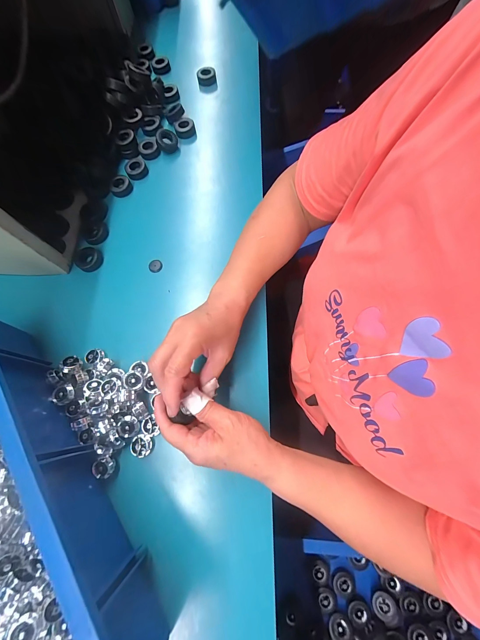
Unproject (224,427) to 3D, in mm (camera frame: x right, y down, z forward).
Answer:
(-15, 107, 258)

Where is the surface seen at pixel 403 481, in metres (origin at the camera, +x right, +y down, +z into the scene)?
(0.131, 0.130, 0.207)

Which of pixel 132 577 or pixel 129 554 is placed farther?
pixel 129 554

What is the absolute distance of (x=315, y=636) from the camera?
1.424 ft

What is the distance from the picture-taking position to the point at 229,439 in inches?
10.02

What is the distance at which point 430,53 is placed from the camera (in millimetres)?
186

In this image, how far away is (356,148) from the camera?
0.810 feet

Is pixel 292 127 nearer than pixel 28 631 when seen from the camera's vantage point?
No

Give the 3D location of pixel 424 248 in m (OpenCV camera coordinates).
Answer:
(0.126, -0.049, 0.177)

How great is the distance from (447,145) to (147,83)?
630 mm

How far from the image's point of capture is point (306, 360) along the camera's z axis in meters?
0.417

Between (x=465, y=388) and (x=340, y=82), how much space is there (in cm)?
118.0

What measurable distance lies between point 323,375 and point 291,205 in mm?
219

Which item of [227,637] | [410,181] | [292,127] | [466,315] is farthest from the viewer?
[292,127]

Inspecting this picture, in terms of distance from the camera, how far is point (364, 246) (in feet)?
0.758

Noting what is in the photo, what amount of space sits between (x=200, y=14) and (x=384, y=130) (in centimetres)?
102.7

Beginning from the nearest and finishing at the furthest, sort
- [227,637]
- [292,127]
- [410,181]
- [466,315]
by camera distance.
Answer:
1. [466,315]
2. [410,181]
3. [227,637]
4. [292,127]

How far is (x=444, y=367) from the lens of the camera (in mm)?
167

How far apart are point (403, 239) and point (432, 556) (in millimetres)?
276

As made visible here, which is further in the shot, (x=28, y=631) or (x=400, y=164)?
(x=28, y=631)

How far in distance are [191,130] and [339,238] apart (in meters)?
0.402

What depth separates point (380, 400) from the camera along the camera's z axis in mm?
208

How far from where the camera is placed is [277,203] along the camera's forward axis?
13.49 inches
